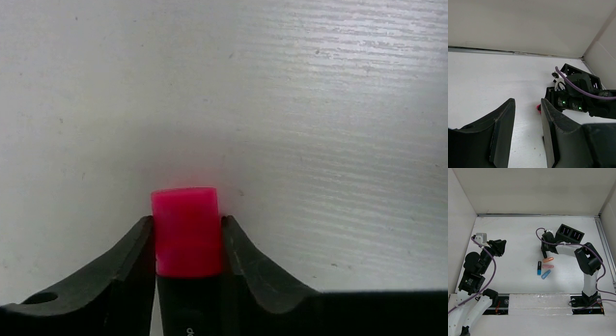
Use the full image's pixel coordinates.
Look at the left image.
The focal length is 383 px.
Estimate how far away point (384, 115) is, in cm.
13.5
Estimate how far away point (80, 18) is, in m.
0.152
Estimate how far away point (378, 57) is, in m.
0.133
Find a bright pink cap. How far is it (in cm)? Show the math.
Location: (185, 242)
Edge pixels: (184, 188), (191, 278)
Apparent span = sqrt((191 - 184)^2 + (278 - 188)^2) = 90 px
True span: about 3.2 cm
Depth = focal length * true span / apparent span = 383 * 3.2 / 90 = 13.6 cm
